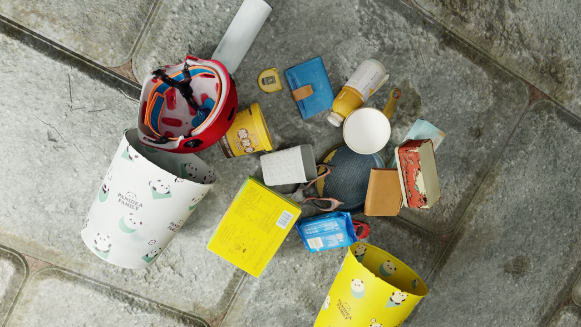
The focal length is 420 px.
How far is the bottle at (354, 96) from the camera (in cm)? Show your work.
Edges: (382, 63), (328, 120)
Real span ≈ 19.7 cm
Apparent span = √((382 - 328)² + (120 - 63)²) = 79 px
Distance = focal length · real span / apparent span = 420 · 19.7 / 79 = 104.7 cm
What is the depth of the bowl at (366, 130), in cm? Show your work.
Edges: (342, 130), (391, 130)
Real span ≈ 11.8 cm
Apparent span = 391 - 342 = 49 px
Distance = focal length · real span / apparent span = 420 · 11.8 / 49 = 101.1 cm
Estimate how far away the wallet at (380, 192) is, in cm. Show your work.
Edges: (383, 167), (383, 216)
Real span ≈ 12.7 cm
Apparent span = 216 - 167 = 49 px
Distance = focal length · real span / apparent span = 420 · 12.7 / 49 = 108.9 cm
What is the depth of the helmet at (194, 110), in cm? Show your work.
Edges: (139, 106), (237, 105)
Real span ≈ 21.8 cm
Apparent span = √((237 - 139)² + (106 - 105)²) = 98 px
Distance = focal length · real span / apparent span = 420 · 21.8 / 98 = 93.4 cm
